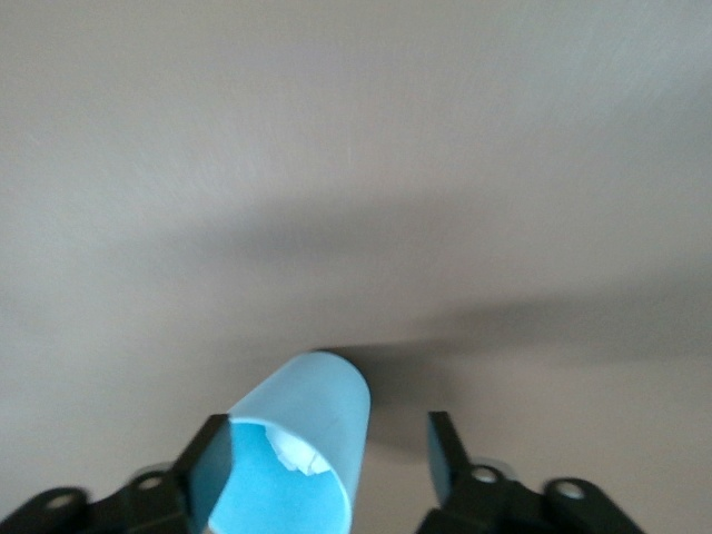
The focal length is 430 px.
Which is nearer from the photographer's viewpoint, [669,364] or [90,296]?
[669,364]

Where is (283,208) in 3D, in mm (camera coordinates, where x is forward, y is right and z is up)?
(235, -41, 33)

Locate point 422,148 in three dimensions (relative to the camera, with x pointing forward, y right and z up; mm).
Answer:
(209, 31, 59)

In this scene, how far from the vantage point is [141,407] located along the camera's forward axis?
305 mm

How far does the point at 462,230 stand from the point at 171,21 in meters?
0.186

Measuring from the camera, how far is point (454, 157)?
0.678 ft

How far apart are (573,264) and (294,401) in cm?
14.5

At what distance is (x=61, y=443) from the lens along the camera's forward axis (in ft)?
1.111

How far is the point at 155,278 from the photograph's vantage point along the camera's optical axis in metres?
0.271

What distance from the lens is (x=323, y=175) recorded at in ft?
0.738

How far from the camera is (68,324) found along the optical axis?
0.990 feet

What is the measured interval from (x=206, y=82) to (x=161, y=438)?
0.243 meters

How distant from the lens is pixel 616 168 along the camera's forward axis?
19.0 cm

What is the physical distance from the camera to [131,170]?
0.832 ft

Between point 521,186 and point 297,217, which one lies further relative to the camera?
point 297,217

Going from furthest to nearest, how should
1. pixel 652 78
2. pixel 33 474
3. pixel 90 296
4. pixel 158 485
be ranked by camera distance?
pixel 33 474 → pixel 90 296 → pixel 652 78 → pixel 158 485

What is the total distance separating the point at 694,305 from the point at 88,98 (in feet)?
1.108
